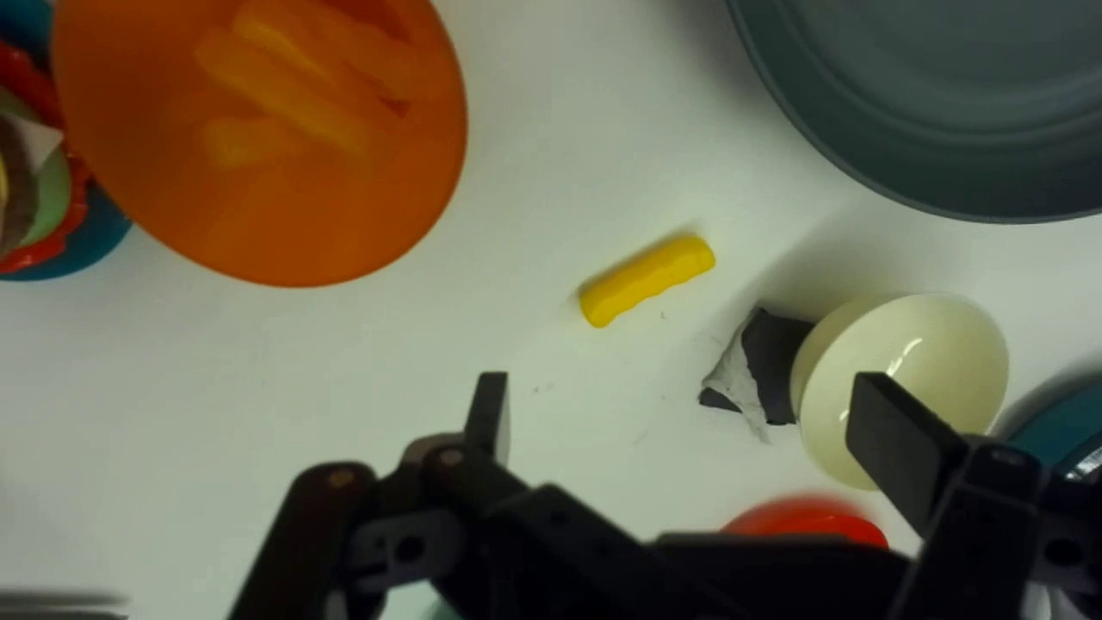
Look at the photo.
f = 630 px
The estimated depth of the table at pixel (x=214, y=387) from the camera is 25 cm.
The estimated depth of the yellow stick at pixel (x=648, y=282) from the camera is 24 cm.
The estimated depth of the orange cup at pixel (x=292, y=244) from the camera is 15 cm.
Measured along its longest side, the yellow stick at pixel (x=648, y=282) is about 5 cm.
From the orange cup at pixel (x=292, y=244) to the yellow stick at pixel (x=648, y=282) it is 13 cm.
